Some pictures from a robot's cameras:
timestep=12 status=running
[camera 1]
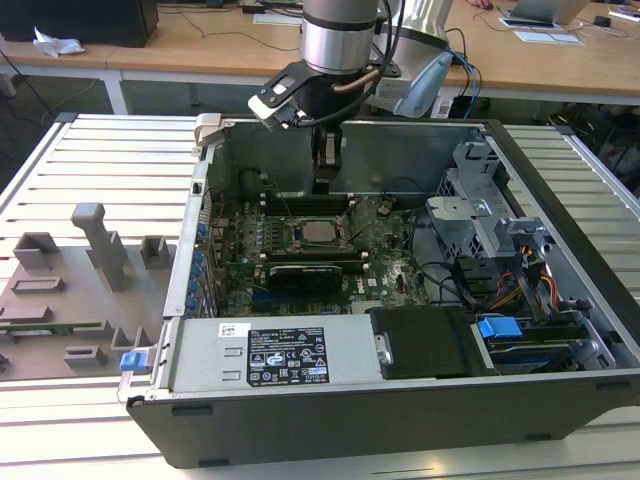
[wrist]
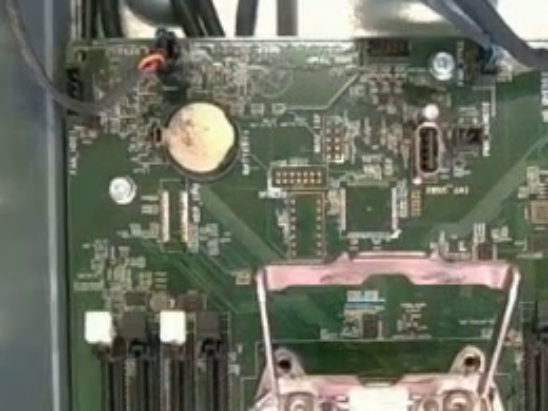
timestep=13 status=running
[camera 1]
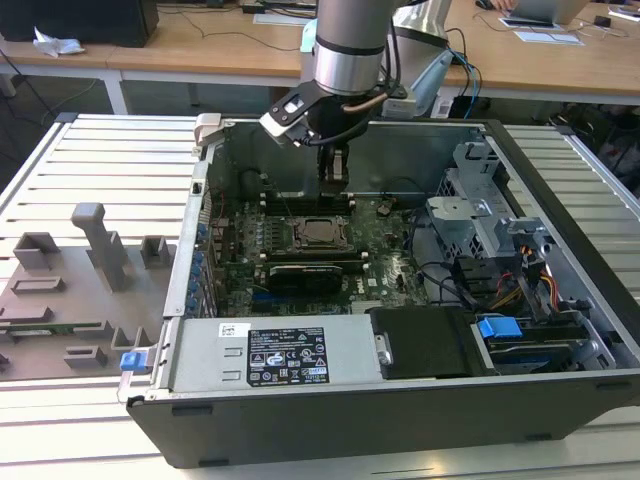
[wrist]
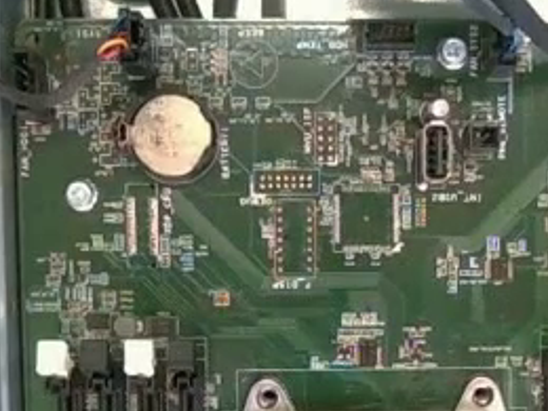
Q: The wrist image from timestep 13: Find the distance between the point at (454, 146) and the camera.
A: 214 mm
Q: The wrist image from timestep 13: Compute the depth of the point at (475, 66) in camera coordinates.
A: 217 mm
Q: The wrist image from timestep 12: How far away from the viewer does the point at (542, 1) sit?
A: 264 mm
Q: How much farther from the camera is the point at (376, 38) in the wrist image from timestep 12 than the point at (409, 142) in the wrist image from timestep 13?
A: 35 mm
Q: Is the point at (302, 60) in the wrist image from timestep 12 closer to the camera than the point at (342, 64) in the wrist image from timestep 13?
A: no
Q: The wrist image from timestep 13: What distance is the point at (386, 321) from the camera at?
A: 213 mm
